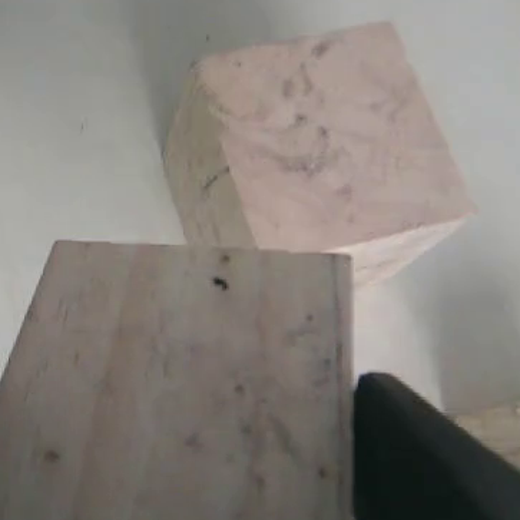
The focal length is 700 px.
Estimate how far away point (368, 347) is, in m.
0.304
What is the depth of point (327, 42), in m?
0.257
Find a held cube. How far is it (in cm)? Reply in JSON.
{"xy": [175, 413], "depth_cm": 11.9}
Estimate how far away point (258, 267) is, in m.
0.139
